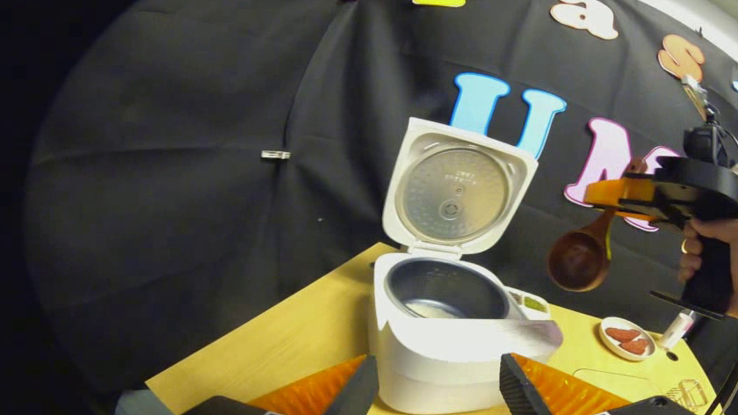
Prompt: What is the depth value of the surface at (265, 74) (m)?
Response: 0.722 m

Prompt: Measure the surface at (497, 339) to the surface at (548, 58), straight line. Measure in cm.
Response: 85.2 cm

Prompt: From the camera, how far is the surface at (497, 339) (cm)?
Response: 24.5 cm

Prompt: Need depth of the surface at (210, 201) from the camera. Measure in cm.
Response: 73.7 cm

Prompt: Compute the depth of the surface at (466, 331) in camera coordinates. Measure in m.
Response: 0.256 m

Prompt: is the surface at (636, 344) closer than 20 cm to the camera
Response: no

